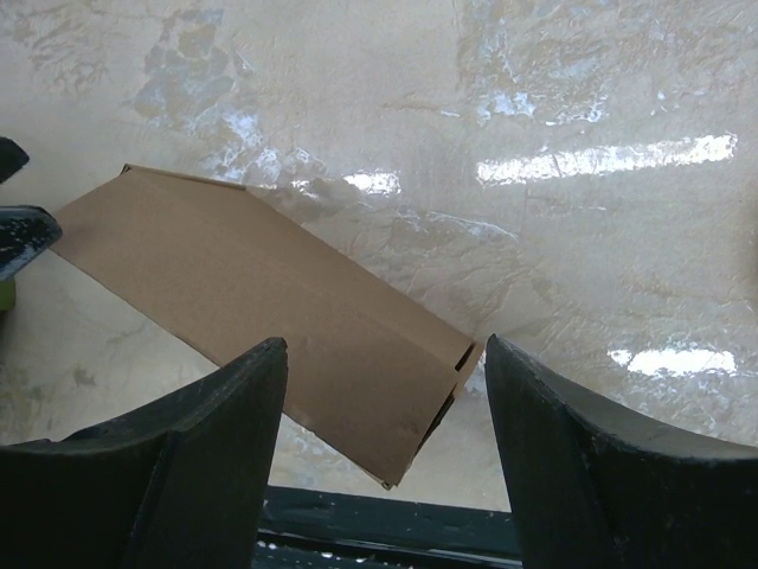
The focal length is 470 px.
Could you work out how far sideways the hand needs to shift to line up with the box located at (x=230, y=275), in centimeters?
left by 6.1 cm
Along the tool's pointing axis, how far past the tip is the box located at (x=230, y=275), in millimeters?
approximately 41 mm
